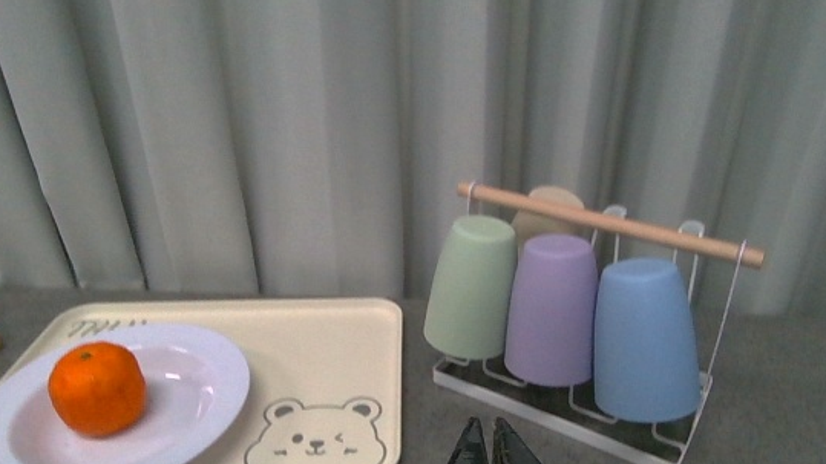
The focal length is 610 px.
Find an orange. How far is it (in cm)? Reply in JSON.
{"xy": [98, 388], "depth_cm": 48.3}
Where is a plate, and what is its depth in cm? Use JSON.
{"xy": [23, 455], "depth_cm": 47.7}
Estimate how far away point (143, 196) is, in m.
0.690
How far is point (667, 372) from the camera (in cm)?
42.9
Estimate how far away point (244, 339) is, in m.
0.657
